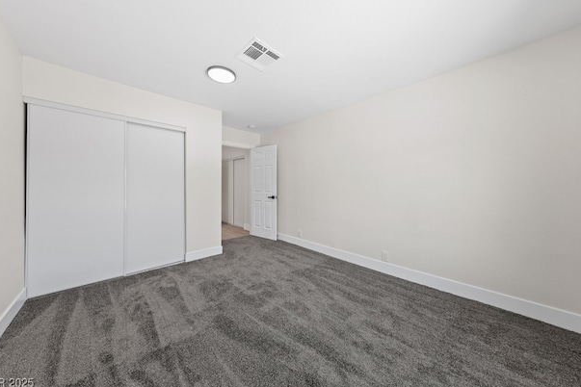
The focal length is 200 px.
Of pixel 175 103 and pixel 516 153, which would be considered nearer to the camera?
pixel 516 153

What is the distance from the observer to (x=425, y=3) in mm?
1407

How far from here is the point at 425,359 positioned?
1429mm

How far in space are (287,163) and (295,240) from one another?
1.64 metres

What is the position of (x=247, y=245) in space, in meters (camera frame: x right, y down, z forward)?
(-0.90, 1.04, 4.02)

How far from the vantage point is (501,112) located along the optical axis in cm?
198

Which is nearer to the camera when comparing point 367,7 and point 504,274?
point 367,7

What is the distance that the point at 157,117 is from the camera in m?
2.80

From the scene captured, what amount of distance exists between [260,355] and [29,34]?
3.32 metres

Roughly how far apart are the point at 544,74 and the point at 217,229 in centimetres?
433

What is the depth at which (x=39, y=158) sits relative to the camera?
2.05 metres

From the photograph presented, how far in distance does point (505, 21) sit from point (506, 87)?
2.09ft

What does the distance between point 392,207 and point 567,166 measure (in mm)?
1489

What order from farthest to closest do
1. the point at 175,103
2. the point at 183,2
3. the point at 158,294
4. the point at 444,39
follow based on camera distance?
the point at 175,103, the point at 158,294, the point at 444,39, the point at 183,2

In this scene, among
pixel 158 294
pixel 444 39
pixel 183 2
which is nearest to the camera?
pixel 183 2

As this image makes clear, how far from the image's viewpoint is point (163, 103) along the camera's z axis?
284cm

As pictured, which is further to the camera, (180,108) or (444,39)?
(180,108)

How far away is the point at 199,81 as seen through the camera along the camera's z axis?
8.02 ft

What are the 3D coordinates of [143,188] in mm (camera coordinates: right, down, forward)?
(-2085, -80, 2743)

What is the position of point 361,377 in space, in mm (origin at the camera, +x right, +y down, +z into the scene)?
(447, 1163, 1278)

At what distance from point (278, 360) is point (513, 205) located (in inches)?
99.9

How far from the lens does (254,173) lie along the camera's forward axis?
471 cm

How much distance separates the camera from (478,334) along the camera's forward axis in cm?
168
